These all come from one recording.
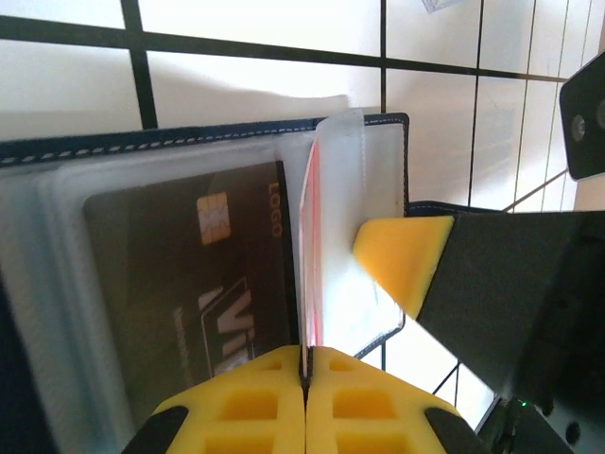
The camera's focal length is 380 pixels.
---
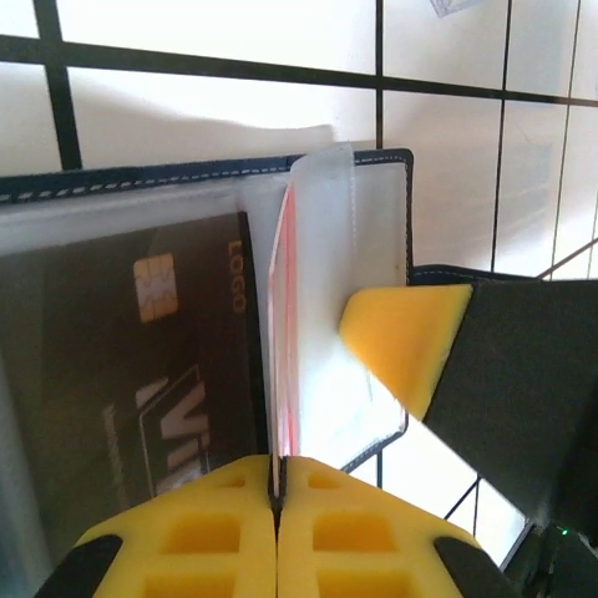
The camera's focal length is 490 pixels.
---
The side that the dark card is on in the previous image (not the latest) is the left.
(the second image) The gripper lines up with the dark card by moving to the left.
